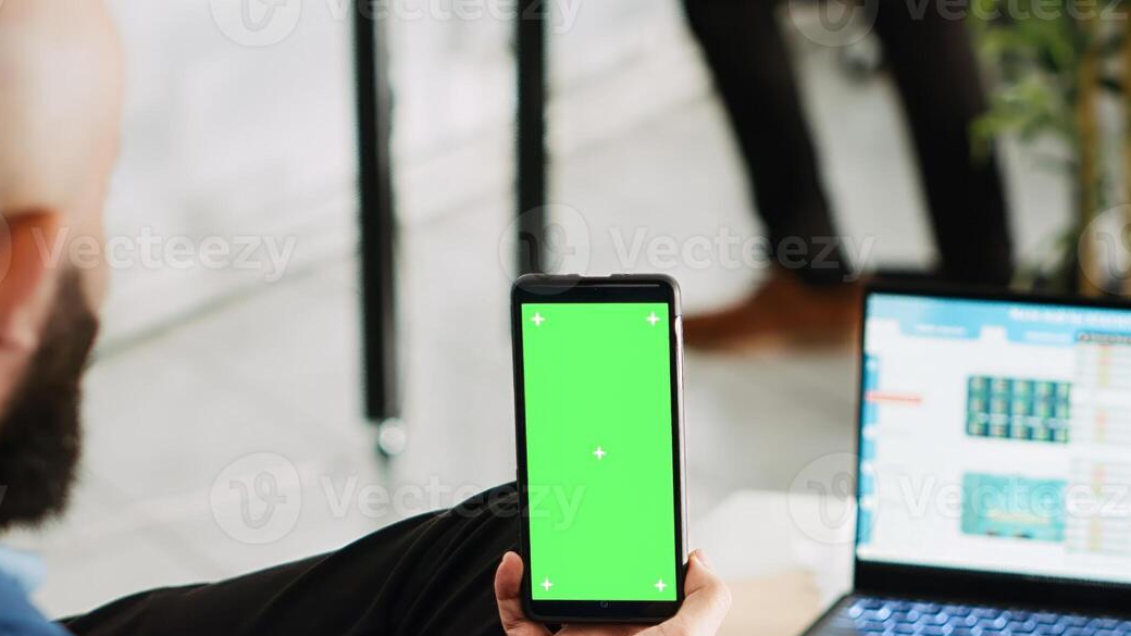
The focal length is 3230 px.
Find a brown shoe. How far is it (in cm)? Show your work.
Pixel: (782, 319)
Opposite edges: (683, 332), (859, 307)
Span in pixels = sqrt((859 - 683)**2 + (332 - 307)**2) = 178 px
True span ~ 23.5 cm
Depth = focal length * true span / span in pixels = 3230 * 23.5 / 178 = 426.4 cm
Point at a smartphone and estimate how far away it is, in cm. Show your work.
Pixel: (599, 445)
Opposite edges: (596, 278), (604, 620)
Span in pixels = sqrt((604 - 596)**2 + (620 - 278)**2) = 342 px
True span ~ 16.9 cm
Depth = focal length * true span / span in pixels = 3230 * 16.9 / 342 = 159.6 cm
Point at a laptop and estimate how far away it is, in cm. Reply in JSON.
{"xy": [1083, 521], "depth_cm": 191.1}
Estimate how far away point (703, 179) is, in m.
5.111
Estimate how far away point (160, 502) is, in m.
3.495
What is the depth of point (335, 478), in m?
3.619
